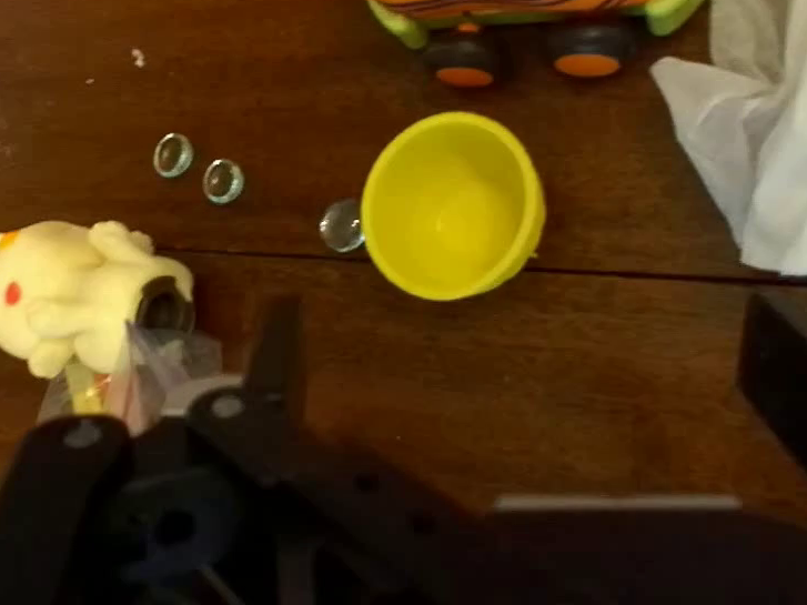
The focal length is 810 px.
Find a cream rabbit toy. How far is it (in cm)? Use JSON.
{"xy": [71, 281], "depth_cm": 31.3}
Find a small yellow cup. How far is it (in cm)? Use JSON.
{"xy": [451, 203], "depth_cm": 29.1}
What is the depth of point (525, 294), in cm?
27.6
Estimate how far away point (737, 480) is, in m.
0.235
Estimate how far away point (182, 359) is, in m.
0.299
